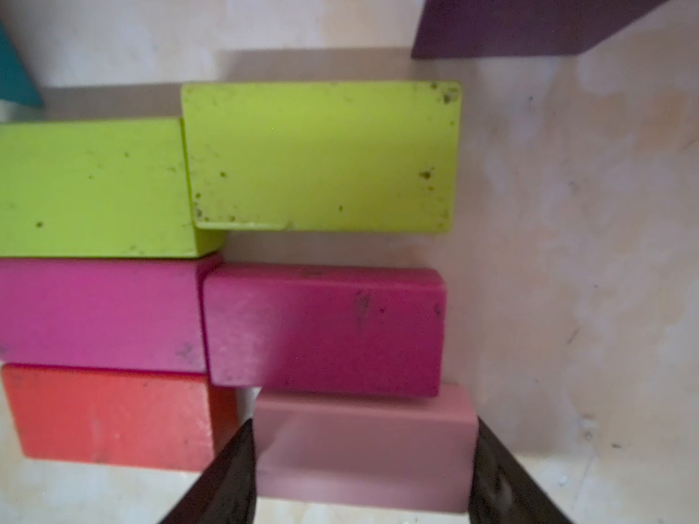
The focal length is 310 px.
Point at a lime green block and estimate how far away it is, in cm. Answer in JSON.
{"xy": [309, 156], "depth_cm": 6.9}
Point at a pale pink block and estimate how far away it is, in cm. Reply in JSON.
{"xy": [386, 453], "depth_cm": 8.0}
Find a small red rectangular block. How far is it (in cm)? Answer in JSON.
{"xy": [94, 416], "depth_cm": 8.8}
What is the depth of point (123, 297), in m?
0.079
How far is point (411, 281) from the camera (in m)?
0.077
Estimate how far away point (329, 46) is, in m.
0.077
